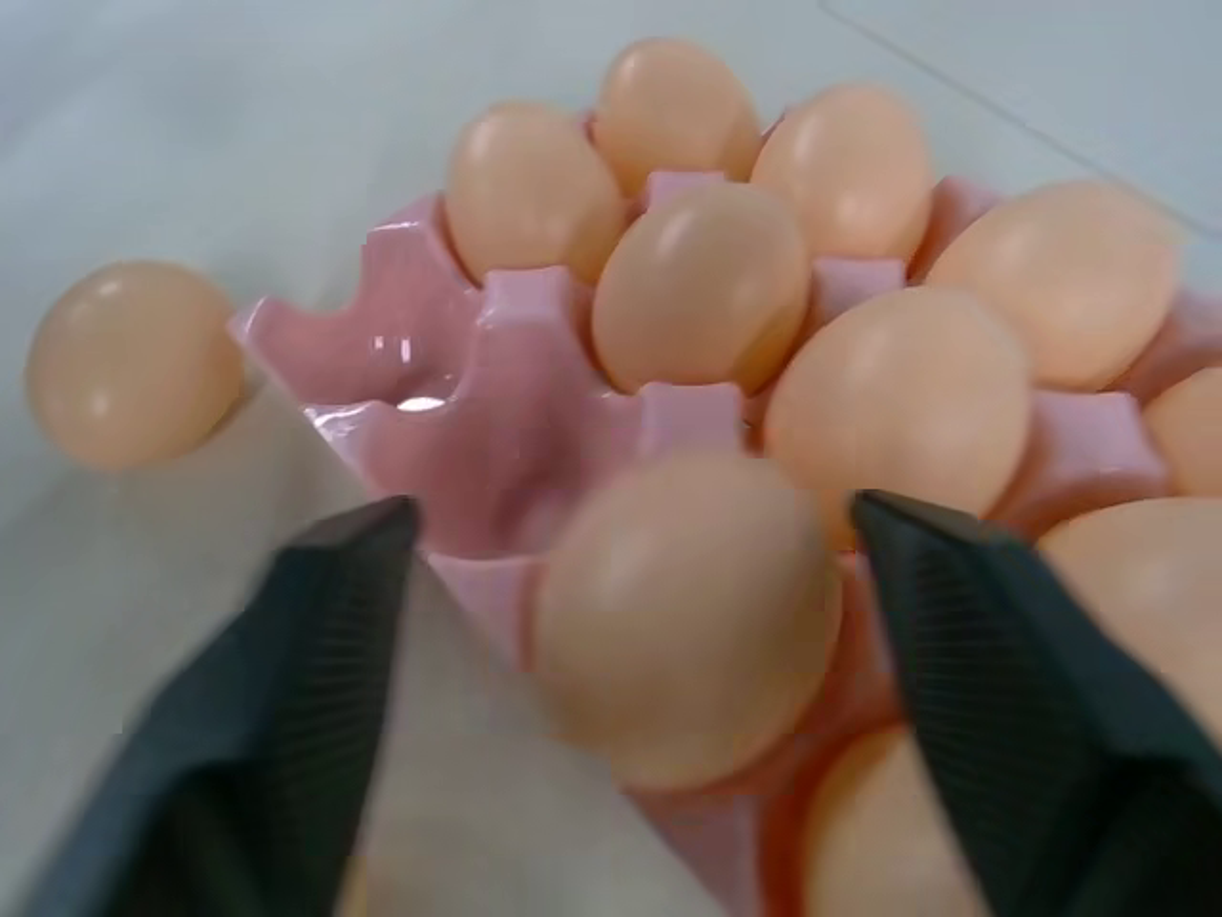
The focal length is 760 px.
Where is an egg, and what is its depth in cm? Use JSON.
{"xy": [684, 629], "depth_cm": 8.7}
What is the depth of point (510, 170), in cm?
15.4
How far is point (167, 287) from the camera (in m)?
0.16
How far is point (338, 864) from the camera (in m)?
0.07
